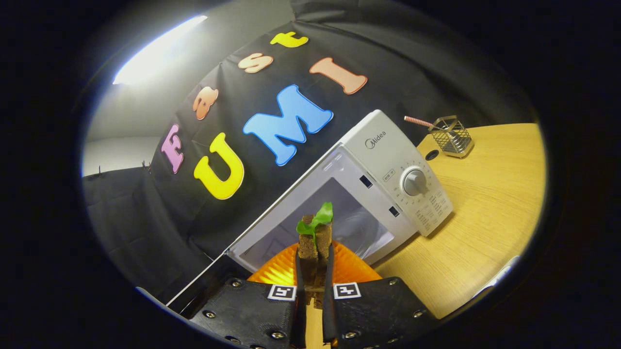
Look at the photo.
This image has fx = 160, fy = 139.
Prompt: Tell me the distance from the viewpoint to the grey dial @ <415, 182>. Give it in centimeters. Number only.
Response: 18.5

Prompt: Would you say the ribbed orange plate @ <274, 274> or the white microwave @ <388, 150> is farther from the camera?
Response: white microwave

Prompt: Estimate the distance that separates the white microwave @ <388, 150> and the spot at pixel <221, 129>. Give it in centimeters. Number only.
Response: 78.3

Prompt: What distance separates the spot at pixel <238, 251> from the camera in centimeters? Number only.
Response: 25.1

